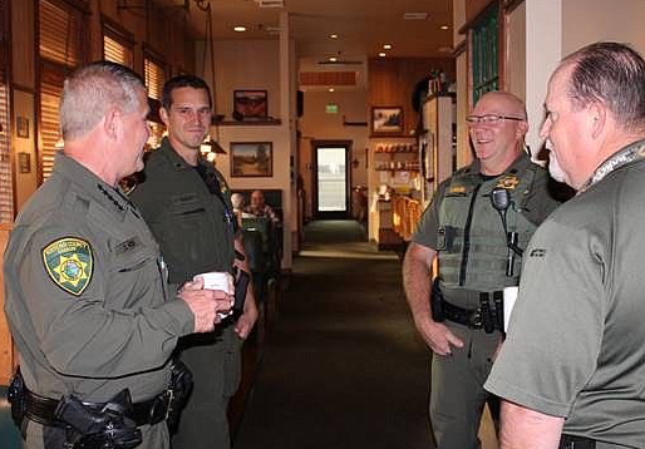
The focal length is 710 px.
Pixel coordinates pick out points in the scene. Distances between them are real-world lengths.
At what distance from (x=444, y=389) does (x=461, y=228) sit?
67 cm

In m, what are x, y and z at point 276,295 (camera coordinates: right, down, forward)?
(-0.56, 0.87, 8.75)

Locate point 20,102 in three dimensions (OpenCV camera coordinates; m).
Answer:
(-2.42, -0.98, 5.71)

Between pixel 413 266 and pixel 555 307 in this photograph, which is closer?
pixel 555 307

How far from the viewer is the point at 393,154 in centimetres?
1480

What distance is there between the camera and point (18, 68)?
18.6 feet

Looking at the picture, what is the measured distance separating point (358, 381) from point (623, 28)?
3135mm

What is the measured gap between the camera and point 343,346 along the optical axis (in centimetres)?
649

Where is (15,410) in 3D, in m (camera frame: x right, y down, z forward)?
(-0.83, 0.51, 1.92)

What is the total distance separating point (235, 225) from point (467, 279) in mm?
1061

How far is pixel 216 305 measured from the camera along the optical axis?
1.98m

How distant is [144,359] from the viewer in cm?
183

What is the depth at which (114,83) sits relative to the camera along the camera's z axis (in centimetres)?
193

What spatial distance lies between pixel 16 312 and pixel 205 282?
0.49 meters

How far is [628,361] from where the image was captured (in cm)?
137

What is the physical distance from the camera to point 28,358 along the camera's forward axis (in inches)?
73.1

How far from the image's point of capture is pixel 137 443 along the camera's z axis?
1.85 metres

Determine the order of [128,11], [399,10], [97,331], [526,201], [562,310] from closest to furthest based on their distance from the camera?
[562,310] → [97,331] → [526,201] → [128,11] → [399,10]

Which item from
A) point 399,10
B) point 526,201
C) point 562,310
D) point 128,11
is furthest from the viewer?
point 399,10

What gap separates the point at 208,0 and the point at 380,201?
19.9ft

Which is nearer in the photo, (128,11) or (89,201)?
(89,201)

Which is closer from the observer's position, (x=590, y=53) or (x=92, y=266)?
(x=590, y=53)

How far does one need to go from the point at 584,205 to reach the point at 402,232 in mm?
10758
